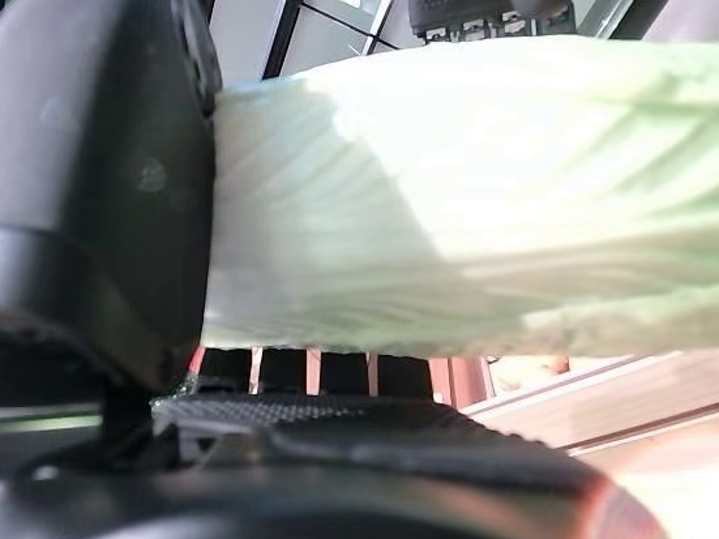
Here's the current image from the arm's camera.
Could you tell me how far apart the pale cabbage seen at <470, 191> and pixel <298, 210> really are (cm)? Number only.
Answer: 3.7
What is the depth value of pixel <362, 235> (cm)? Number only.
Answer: 8.5
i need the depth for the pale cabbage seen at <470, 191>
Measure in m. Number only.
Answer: 0.088
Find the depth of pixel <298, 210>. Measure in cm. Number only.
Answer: 8.3
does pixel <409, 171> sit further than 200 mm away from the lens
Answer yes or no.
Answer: no
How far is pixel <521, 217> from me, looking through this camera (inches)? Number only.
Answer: 3.4
